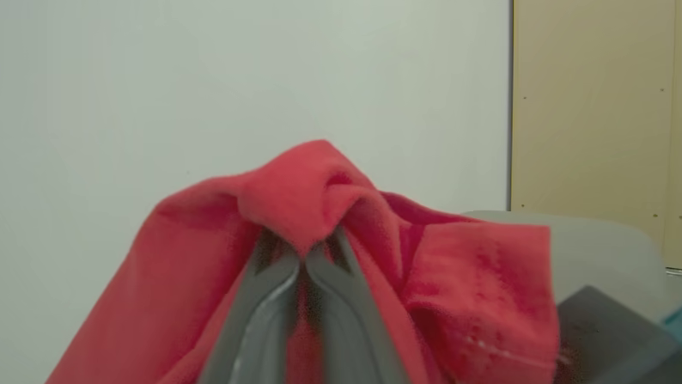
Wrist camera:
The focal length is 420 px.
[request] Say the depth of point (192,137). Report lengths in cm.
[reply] 60.1 cm
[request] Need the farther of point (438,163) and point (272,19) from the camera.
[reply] Point (438,163)
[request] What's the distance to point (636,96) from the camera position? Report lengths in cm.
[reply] 112.2 cm
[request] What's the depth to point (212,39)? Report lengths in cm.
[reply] 60.7 cm
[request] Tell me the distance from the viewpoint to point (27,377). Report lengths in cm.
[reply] 46.7 cm
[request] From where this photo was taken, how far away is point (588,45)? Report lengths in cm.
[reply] 116.7 cm
